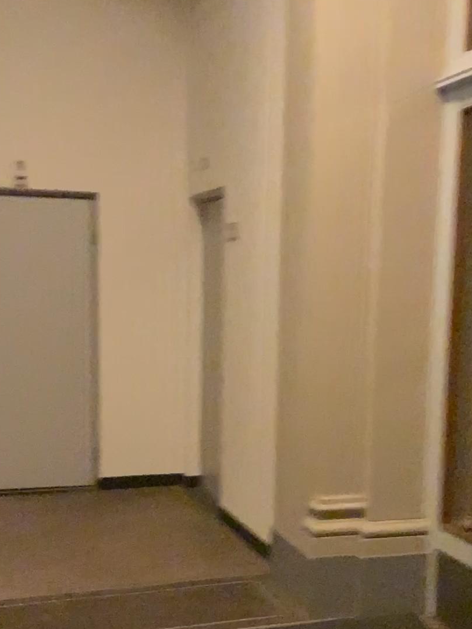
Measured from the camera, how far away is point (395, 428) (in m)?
4.09

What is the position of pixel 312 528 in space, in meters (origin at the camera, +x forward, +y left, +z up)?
(3.96, -0.33, -0.93)

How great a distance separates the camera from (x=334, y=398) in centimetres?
402

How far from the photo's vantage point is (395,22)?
400 cm

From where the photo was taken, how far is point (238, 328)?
495cm

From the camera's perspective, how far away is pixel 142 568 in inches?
183

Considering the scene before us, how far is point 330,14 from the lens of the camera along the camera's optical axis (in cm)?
393

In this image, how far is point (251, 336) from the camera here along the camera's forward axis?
15.4 ft

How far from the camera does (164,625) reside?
12.6 ft

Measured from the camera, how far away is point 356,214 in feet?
12.9

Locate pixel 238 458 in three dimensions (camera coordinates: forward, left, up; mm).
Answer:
(4938, -14, -775)
